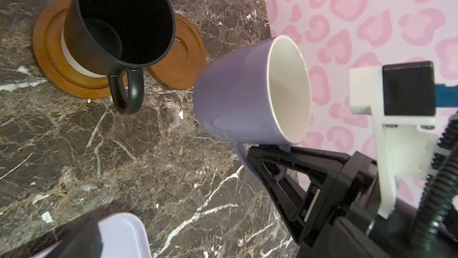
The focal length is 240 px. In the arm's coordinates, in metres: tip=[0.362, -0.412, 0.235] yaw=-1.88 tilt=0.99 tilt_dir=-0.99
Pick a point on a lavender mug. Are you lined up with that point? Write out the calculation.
Lavender mug: pixel (252, 91)
Where the gripper would land if lowered straight down: (61, 188)
Offset right in the picture ≈ 0.076 m
Offset up in the picture ≈ 0.073 m
Picture right, in the arm's axes = (cos(yaw), sin(yaw)) = (cos(-1.88), sin(-1.88)) = (-0.304, -0.953)
Picture up, in the arm's axes = (-sin(yaw), cos(yaw)) = (0.953, -0.304)
Move = offset right × picture right + offset up × picture up = 0.076 × (-0.304, -0.953) + 0.073 × (0.953, -0.304) = (0.046, -0.095) m
Goal = tip + move = (0.362, -0.412) + (0.046, -0.095) = (0.408, -0.507) m
Distance to move = √(0.046² + (-0.095)²) = 0.106 m
Lined up (within 0.02 m)? 0.106 ≥ 0.02, so no
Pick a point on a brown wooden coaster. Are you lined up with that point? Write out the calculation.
Brown wooden coaster: pixel (176, 72)
Where the gripper would land if lowered straight down: (61, 188)
Offset right in the picture ≈ 0.125 m
Offset up in the picture ≈ 0.142 m
Picture right, in the arm's axes = (cos(yaw), sin(yaw)) = (cos(-1.88), sin(-1.88)) = (-0.304, -0.953)
Picture up, in the arm's axes = (-sin(yaw), cos(yaw)) = (0.953, -0.304)
Move = offset right × picture right + offset up × picture up = 0.125 × (-0.304, -0.953) + 0.142 × (0.953, -0.304) = (0.097, -0.162) m
Goal = tip + move = (0.362, -0.412) + (0.097, -0.162) = (0.459, -0.574) m
Distance to move = √(0.097² + (-0.162)²) = 0.189 m
Lined up (within 0.02 m)? 0.189 ≥ 0.02, so no
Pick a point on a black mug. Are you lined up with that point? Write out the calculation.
Black mug: pixel (120, 15)
Where the gripper would land if lowered straight down: (61, 188)
Offset right in the picture ≈ 0.025 m
Offset up in the picture ≈ 0.174 m
Picture right, in the arm's axes = (cos(yaw), sin(yaw)) = (cos(-1.88), sin(-1.88)) = (-0.304, -0.953)
Picture up, in the arm's axes = (-sin(yaw), cos(yaw)) = (0.953, -0.304)
Move = offset right × picture right + offset up × picture up = 0.025 × (-0.304, -0.953) + 0.174 × (0.953, -0.304) = (0.158, -0.077) m
Goal = tip + move = (0.362, -0.412) + (0.158, -0.077) = (0.520, -0.489) m
Distance to move = √(0.158² + (-0.077)²) = 0.176 m
Lined up (within 0.02 m)? 0.176 ≥ 0.02, so no
